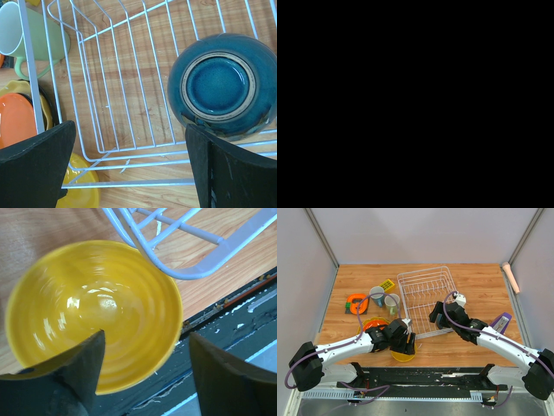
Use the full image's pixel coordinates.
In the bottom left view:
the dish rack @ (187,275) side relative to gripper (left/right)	right
